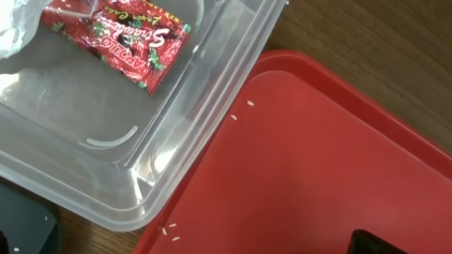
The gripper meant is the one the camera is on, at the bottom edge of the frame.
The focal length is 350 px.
**Question:** Give the distance from the end effector fingertips to the red wrapper. Use centimetres. Tell me briefly.
**Answer:** Around 18.3 cm to the red wrapper.

**Question:** What lateral offset do the fingertips have to make up to be aligned with the black tray at (2, 209), in centimetres? Reply in plain English.
**Answer:** 12.9 cm to the left to line up with the black tray at (2, 209).

**Question:** Is the red tray at (314, 168) less than 40 cm from where the fingers end?
**Answer:** Yes

